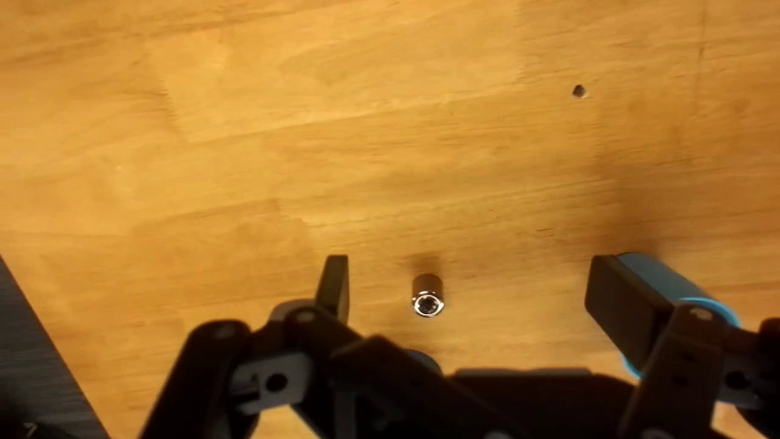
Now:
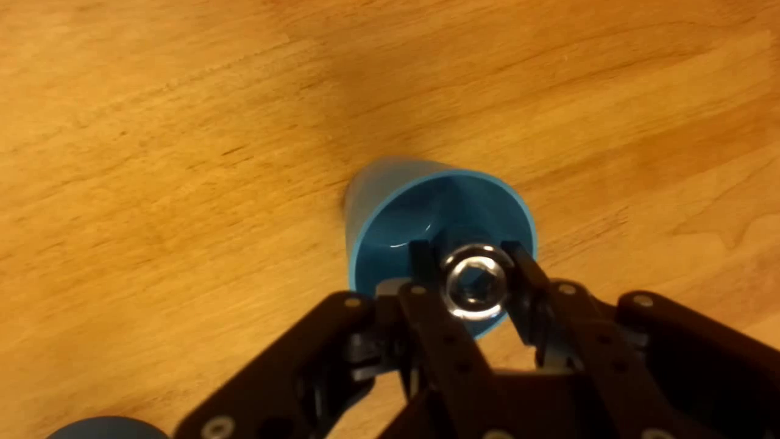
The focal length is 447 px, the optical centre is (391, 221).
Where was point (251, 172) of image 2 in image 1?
[549, 243]
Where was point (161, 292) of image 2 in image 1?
[473, 294]
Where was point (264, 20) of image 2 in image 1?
[591, 165]
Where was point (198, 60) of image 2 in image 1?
[545, 180]
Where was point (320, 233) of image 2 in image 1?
[575, 284]
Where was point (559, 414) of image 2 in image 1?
on the gripper
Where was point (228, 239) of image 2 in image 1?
[521, 275]
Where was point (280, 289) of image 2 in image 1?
[538, 310]
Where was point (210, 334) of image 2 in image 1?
[489, 323]
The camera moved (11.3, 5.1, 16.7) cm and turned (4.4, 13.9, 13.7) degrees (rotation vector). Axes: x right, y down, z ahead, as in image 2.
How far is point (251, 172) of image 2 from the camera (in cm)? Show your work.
In image 1: (549, 243)
Lens distortion: small
Corrected for the turn = (549, 243) rotated by (-4.4, -13.9, -13.7) degrees = (440, 252)
Shift in x = 440 − 251 = 189 px
Pixels from centre = 440 − 391 = 49 px
Depth = (focal length × move right − pixels from centre × move ahead) / shift = (447 × 11.3 − 49 × 16.7) / 189 = (5051.1 − 818.3) / 189 = 4232.8 / 189 = 22.4 cm
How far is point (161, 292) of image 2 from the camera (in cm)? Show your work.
In image 1: (473, 294)
Lens distortion: small
Corrected for the turn = (473, 294) rotated by (-4.4, -13.9, -13.7) degrees = (384, 319)
Shift in x = 384 − 161 = 223 px
Pixels from centre = 384 − 391 = -7 px
Depth = (focal length × move right − pixels from centre × move ahead) / shift = (447 × 11.3 − (-7) × 16.7) / 223 = (5051.1 − (-116.9)) / 223 = 5168 / 223 = 23.2 cm
